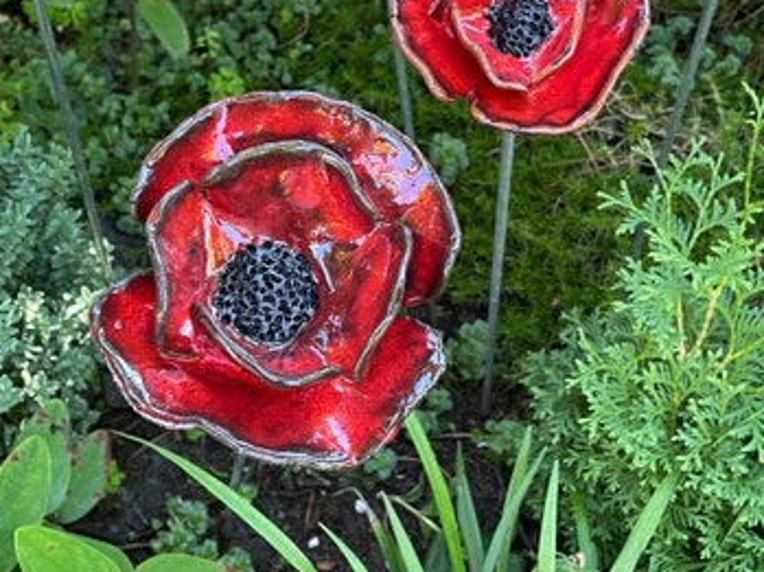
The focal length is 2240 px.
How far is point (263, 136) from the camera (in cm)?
75.8
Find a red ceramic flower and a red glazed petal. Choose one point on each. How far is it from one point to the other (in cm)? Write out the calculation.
Red ceramic flower: pixel (281, 281), depth: about 75.0 cm
Red glazed petal: pixel (255, 402), depth: about 72.6 cm
Difference in the image plane: about 3.7 cm
Depth difference = 75.0 - 72.6 = 2.4 cm
Straight-line distance = sqrt(difference in the image plane^2 + depth difference^2) = sqrt(3.7^2 + 2.4^2) = 4.4 cm
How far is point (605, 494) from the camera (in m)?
0.882
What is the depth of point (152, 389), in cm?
72.7
